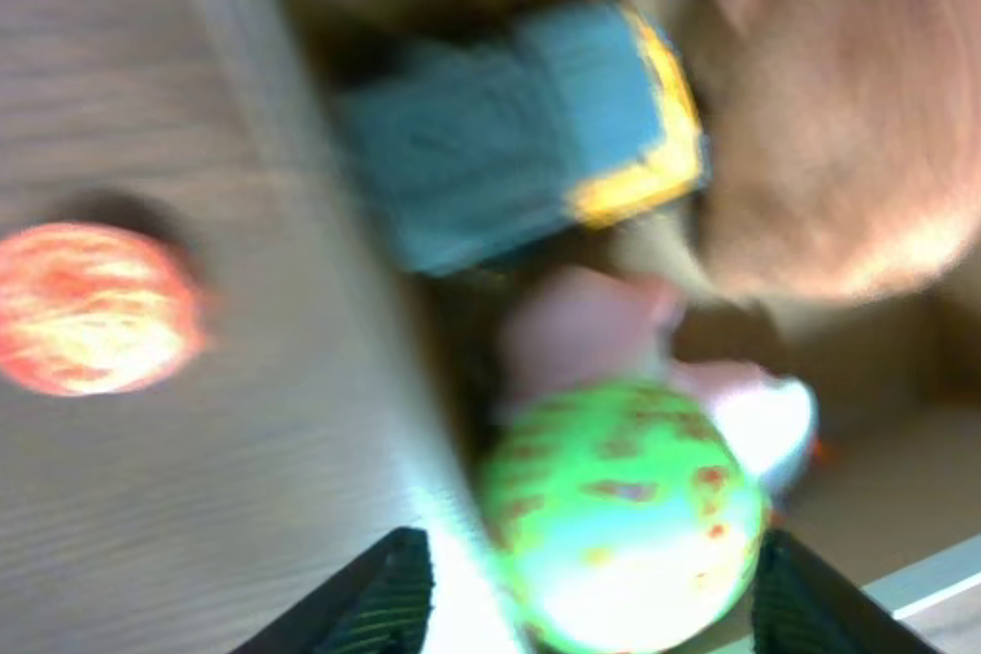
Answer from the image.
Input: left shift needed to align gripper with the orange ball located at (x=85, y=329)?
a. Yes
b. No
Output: a
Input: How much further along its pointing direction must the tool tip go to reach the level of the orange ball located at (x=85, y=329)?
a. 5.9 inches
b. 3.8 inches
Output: b
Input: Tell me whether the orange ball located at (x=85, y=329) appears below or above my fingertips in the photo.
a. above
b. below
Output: a
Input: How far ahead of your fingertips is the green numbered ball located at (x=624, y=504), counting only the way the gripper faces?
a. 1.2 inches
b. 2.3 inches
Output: a
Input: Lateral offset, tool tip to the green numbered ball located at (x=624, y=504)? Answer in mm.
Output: right: 10 millimeters
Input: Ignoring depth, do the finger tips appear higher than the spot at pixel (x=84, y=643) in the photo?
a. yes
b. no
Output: a
